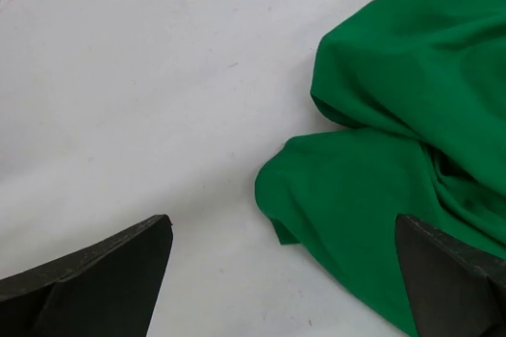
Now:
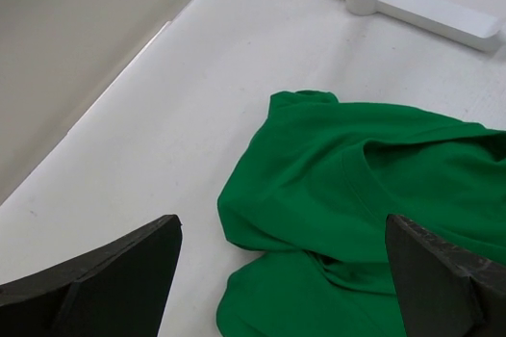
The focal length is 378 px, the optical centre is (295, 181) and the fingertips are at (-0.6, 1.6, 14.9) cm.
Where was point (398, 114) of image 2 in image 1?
out of view
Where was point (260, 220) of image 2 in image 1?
[376, 78]
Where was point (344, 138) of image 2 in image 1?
out of view
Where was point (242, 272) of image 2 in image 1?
[313, 138]
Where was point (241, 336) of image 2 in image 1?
[278, 209]
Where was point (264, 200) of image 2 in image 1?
[394, 54]
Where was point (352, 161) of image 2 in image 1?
out of view
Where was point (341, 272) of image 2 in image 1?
[458, 193]
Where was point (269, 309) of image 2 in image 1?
[333, 193]
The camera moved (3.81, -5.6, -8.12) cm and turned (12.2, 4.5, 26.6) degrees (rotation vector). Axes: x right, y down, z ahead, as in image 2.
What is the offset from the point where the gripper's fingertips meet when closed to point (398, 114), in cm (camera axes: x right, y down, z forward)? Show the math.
Same point in image 1: out of view, so can't triangulate
Estimated depth ≈ 33.3 cm
Right of the camera ≈ 9.2 cm
Down from the camera ≈ -6.0 cm
Offset = (right, down, depth) − fingertips = (9.2, -6.0, 33.3) − (-0.6, 1.6, 14.9) = (9.8, -7.6, 18.4) cm
Between the fingers? no
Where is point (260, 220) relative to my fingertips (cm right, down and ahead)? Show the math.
Same point in image 1: (376, 78)
Lens distortion: small
Corrected for the turn = (376, 78) rotated by (-12.2, -4.5, -26.6) degrees = (310, 142)
Disparity in y = 142 − 220 = -78 px
Pixels from centre = 142 − 181 = -39 px
Depth = (focal length × move down − pixels from centre × move ahead) ÷ disparity = (378 × (-5.6) − (-39) × (-8.12)) ÷ (-78) = (-2116.8 − 316.68) ÷ (-78) = -2433.48 ÷ (-78) = 31.2 cm
Right of the camera = (x − centre x) × depth ÷ focal length = (260 − 295) × 31.2 ÷ 378 = -2.9 cm
Down from the camera = (y − centre y) × depth ÷ focal length = (220 − 181) × 31.2 ÷ 378 = 3.2 cm
Offset = (right, down, depth) − fingertips = (-2.9, 3.2, 31.2) − (-0.6, 1.6, 14.9) = (-2.3, 1.6, 16.3) cm
Between the fingers? no
